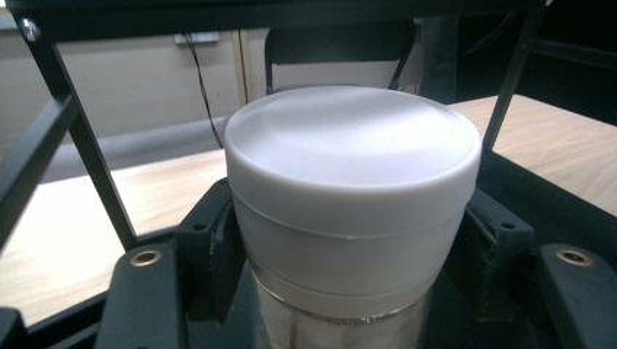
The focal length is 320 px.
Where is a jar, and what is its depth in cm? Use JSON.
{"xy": [352, 197], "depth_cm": 5.5}
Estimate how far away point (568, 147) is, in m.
0.505
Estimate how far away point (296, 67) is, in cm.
162.0
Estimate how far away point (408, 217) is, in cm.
5.9
